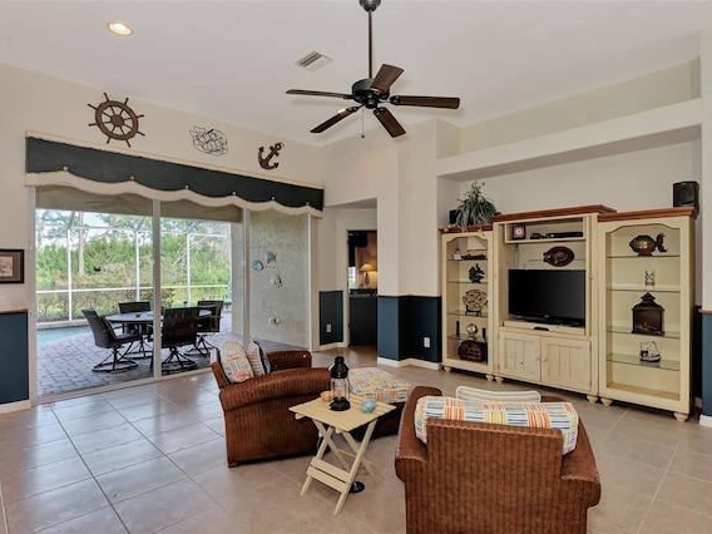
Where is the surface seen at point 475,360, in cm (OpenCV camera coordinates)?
(157, 122, 527)

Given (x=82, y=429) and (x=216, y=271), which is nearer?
(x=82, y=429)

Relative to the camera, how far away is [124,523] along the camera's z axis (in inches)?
92.2

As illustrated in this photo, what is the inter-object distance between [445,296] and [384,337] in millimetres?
1135

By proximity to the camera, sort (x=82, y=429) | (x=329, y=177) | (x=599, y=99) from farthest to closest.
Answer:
(x=329, y=177) → (x=599, y=99) → (x=82, y=429)

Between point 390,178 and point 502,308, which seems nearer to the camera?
point 502,308

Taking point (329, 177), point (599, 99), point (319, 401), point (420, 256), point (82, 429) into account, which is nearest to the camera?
point (319, 401)

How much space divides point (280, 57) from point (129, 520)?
3903 mm

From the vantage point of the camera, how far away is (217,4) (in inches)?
126

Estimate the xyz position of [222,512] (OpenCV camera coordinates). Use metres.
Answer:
(-0.79, 1.45, 2.43)

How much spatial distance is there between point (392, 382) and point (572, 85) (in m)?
3.85

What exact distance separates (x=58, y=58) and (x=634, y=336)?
6.57m

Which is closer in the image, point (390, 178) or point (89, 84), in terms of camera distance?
point (89, 84)

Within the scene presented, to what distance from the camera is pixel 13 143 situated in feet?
13.9

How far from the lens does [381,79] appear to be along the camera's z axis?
2.75 m

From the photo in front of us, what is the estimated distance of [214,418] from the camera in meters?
3.92

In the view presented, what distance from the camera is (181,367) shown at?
18.3 ft

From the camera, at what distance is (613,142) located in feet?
13.5

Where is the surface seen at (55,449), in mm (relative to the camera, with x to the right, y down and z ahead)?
(-2402, 1462, 3313)

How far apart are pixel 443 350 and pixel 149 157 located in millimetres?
4578

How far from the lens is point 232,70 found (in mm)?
4292

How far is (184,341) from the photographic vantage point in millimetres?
5510

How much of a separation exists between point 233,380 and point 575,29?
13.4 feet
